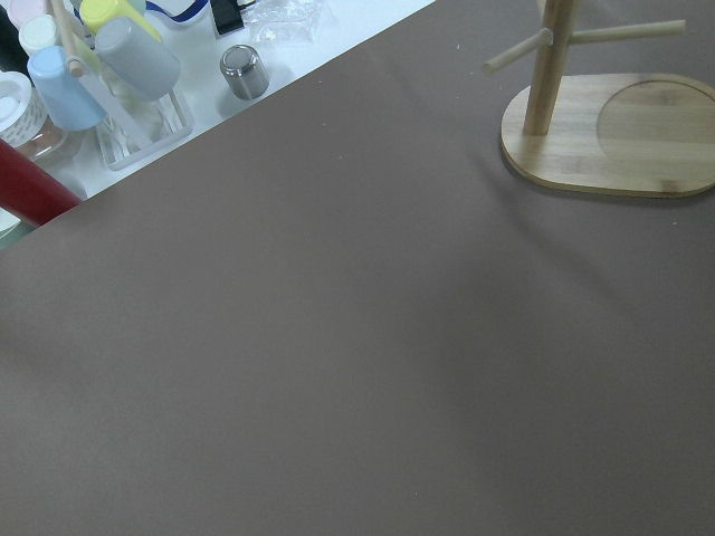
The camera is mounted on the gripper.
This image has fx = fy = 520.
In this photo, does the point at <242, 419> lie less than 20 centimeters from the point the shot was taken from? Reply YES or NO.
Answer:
NO.
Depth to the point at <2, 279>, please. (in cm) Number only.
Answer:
58.3
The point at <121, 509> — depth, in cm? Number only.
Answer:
46.2
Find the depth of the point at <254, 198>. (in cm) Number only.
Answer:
56.3
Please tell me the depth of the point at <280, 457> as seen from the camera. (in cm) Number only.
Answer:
45.4
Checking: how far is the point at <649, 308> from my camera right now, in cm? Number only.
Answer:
44.6
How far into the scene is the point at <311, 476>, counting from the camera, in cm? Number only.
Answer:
44.4
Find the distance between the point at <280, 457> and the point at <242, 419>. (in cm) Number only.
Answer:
5.0
